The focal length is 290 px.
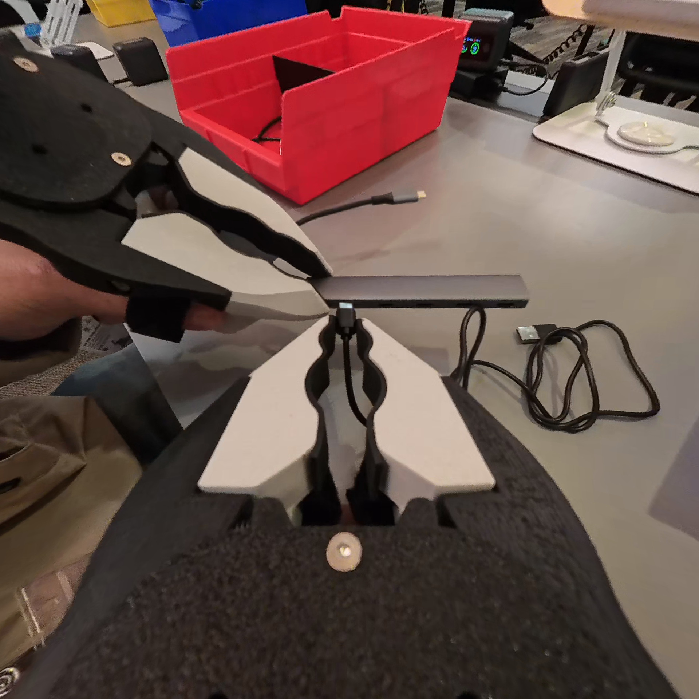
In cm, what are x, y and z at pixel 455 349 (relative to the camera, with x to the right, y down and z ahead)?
(7.9, 0.0, 21.7)

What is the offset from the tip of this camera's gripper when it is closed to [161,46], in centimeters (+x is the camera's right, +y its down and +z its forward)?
(-52.1, -82.5, 66.2)

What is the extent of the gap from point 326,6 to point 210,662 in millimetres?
1487

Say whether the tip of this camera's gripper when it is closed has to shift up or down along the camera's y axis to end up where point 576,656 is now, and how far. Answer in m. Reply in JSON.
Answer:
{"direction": "down", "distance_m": 0.056}

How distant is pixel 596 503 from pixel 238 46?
22.27 inches

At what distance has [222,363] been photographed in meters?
0.219

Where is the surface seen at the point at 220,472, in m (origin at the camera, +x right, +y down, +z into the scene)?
(-0.029, 0.028, 0.066)

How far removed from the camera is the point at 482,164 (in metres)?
0.365

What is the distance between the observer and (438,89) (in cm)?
36.9

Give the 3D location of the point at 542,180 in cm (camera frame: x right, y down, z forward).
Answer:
(22.3, -19.6, 34.0)

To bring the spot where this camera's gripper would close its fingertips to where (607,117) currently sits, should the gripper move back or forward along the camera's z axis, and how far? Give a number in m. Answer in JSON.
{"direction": "forward", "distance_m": 0.252}

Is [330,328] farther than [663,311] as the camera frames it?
No

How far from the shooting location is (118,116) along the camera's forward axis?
0.391 feet

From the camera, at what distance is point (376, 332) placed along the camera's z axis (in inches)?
4.65

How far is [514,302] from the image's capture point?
154 millimetres

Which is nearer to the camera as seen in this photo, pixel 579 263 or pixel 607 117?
pixel 579 263

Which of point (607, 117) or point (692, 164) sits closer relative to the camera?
point (692, 164)

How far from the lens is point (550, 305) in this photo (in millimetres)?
237

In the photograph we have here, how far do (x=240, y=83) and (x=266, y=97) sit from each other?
40 millimetres

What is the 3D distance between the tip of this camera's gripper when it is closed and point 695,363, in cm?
24.7

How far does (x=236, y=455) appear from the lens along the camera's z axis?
70 millimetres

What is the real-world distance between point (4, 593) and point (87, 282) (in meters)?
0.179

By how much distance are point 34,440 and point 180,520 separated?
0.275 m

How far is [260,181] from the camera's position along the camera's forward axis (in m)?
0.345

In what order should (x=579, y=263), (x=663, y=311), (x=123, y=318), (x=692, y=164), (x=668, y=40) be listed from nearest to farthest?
(x=123, y=318)
(x=663, y=311)
(x=579, y=263)
(x=692, y=164)
(x=668, y=40)

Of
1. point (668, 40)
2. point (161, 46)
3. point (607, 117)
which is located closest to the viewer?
point (607, 117)

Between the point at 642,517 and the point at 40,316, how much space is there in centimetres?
31.0
